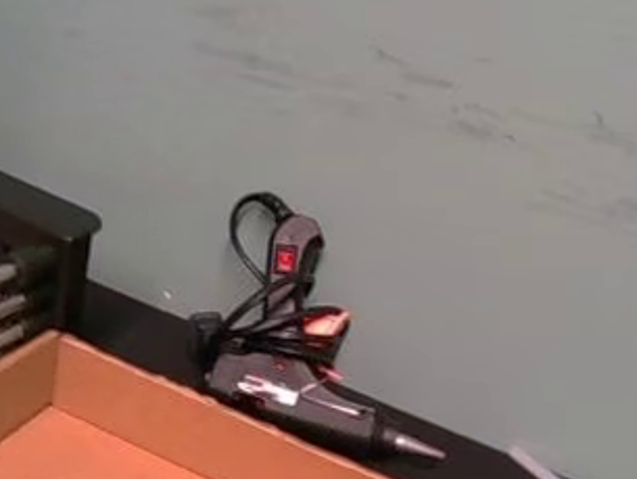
proximity winner point (199,245) vs point (57,473) = Point (57,473).
depth to point (516,371) = 42.2 cm.
sensor-to-point (435,101) distance = 39.9 cm.
Euclidean distance point (57,124) to point (199,245) = 10.9 cm.
point (57,124) z-depth = 49.1 cm.
